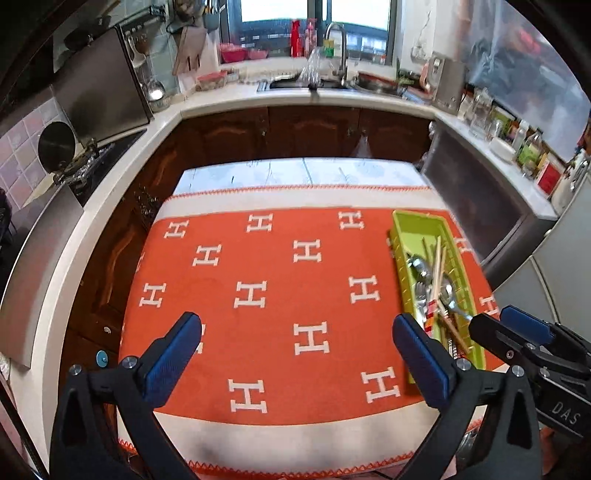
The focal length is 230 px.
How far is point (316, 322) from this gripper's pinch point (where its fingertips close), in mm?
194

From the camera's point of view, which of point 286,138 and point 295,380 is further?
point 286,138

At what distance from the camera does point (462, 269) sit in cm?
30.5

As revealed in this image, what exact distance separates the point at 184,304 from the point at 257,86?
99.2 centimetres

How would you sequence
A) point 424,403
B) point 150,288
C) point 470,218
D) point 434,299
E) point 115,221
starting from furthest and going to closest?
point 470,218, point 115,221, point 150,288, point 434,299, point 424,403

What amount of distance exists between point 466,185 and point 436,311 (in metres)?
0.660

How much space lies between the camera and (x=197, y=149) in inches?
32.95

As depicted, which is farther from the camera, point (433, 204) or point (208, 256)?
point (433, 204)

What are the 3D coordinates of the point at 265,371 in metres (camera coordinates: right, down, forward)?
(-0.037, 0.158, 0.266)

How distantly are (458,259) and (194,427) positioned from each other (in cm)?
48.1

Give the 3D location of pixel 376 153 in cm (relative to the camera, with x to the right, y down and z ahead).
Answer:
(37.5, -44.4, 92.2)

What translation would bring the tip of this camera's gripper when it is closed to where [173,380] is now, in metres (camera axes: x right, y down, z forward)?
(-0.052, 0.021, -0.054)

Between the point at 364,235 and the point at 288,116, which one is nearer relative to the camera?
the point at 364,235

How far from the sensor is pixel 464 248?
0.390 meters

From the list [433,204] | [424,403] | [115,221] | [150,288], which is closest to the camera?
[424,403]

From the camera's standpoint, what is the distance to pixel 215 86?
868 mm

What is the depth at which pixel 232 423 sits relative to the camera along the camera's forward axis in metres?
0.219

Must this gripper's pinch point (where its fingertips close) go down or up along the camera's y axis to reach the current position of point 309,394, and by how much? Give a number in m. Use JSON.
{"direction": "down", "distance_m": 0.147}

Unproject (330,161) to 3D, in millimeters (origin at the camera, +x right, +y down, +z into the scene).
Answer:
(97, -242, 581)

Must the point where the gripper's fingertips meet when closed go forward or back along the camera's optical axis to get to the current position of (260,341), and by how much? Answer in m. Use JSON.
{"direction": "forward", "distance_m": 0.162}

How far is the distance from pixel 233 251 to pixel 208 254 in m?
0.047

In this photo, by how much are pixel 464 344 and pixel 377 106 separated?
0.876 meters

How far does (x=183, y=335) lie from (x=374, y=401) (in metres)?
0.266

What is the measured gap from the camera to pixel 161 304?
0.320 meters

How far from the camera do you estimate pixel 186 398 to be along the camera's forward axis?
23.4 cm

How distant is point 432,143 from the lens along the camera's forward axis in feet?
2.682

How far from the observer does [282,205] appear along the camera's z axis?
0.458 metres
